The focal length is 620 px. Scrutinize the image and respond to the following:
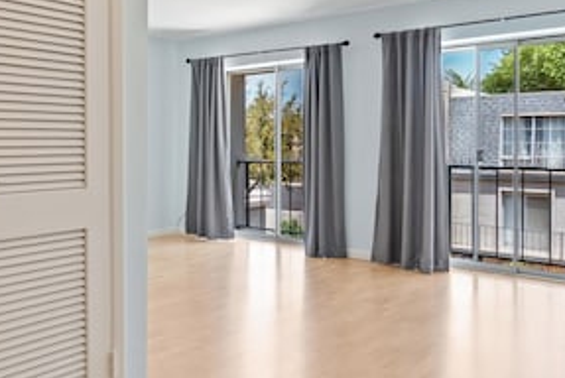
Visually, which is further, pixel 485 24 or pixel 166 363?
pixel 485 24

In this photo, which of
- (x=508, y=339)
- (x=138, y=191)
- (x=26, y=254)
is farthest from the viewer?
(x=508, y=339)

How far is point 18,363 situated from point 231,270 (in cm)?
385

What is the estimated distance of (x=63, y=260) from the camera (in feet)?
6.62

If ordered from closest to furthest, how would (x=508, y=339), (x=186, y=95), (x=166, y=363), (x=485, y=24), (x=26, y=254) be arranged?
(x=26, y=254), (x=166, y=363), (x=508, y=339), (x=485, y=24), (x=186, y=95)

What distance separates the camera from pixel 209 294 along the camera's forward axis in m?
4.81

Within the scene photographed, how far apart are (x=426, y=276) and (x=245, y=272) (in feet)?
5.02

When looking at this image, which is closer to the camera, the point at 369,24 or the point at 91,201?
the point at 91,201

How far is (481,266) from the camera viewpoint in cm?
598

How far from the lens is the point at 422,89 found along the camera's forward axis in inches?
229

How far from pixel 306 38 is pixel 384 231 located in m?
2.15

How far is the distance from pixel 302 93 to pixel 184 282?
8.92 ft

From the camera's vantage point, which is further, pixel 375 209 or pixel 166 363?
pixel 375 209

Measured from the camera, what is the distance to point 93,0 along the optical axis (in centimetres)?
206

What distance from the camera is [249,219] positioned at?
7.68 metres

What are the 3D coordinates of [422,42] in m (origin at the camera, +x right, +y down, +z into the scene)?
(1.20, -1.32, 5.79)

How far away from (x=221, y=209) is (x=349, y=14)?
8.61 feet

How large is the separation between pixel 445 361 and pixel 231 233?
413 centimetres

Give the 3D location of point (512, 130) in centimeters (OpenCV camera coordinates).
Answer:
(190, -51, 575)

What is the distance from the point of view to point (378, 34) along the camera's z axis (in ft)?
19.9

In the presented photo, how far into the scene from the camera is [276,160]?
23.8 ft

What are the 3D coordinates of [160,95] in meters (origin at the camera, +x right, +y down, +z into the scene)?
(-1.54, -1.17, 7.57)

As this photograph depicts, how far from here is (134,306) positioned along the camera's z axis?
2322 millimetres
